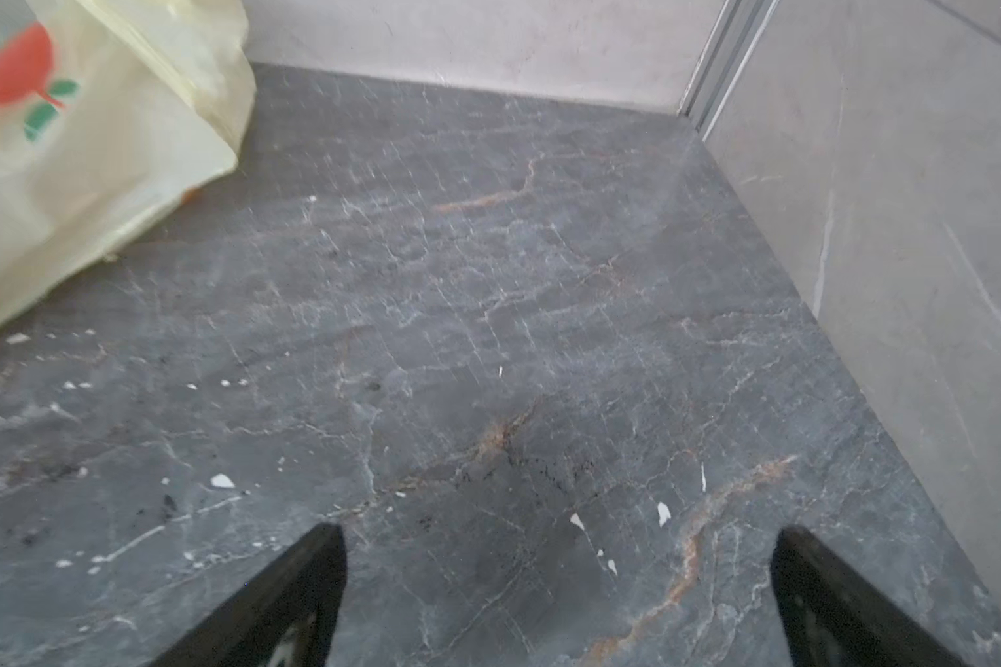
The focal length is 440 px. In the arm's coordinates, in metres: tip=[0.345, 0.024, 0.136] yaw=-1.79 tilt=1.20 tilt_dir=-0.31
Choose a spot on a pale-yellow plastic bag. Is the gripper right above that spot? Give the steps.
Pale-yellow plastic bag: pixel (63, 137)
Going straight down, the gripper lands at: (489, 626)
Error right in the picture ≈ -0.195 m
Error up in the picture ≈ 0.138 m
Picture right, in the arm's axes = (cos(yaw), sin(yaw)) = (cos(-1.79), sin(-1.79)) = (-0.217, -0.976)
Picture up, in the arm's axes = (-sin(yaw), cos(yaw)) = (0.976, -0.217)
Move = error right * picture right + error up * picture up = -0.195 * (-0.217, -0.976) + 0.138 * (0.976, -0.217) = (0.177, 0.160) m
Target = tip + move = (0.345, 0.024) + (0.177, 0.160) = (0.522, 0.184) m
Length of the move = sqrt(0.177^2 + 0.160^2) = 0.239 m
Lined up (within 0.02 m)? 0.239 >= 0.02, so no
